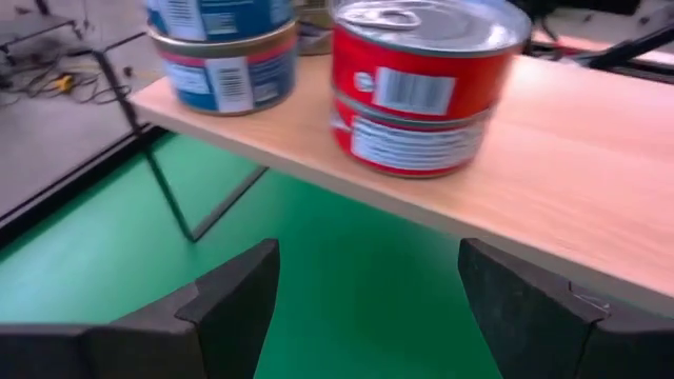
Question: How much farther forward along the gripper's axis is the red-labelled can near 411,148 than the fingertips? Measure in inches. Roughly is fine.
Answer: About 2 in, forward only.

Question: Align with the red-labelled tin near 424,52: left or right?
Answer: Right, I think.

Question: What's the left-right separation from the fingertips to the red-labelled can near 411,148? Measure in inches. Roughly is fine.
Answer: From here, 1 in to the right.

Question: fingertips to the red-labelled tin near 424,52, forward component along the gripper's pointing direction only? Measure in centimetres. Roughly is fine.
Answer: 4 cm forward.

